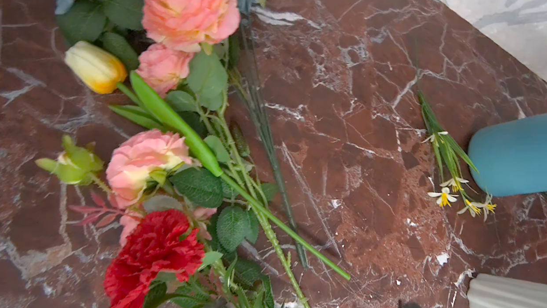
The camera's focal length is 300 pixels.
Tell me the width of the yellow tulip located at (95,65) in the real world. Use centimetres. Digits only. 3.2
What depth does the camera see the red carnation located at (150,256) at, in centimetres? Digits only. 19.1
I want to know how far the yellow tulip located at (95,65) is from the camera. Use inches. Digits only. 9.9
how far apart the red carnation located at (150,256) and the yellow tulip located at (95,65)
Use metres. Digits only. 0.166
